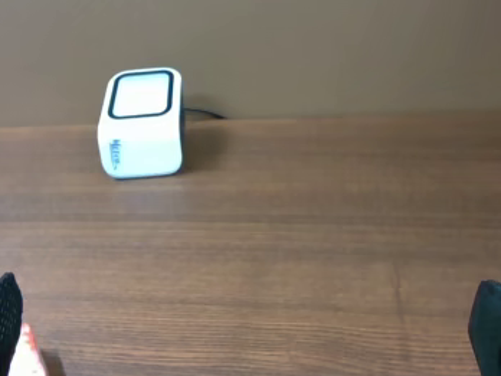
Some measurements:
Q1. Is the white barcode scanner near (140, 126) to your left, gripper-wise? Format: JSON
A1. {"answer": true}

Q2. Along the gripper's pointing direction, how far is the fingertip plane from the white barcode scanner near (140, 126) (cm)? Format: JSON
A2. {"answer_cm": 38.7}

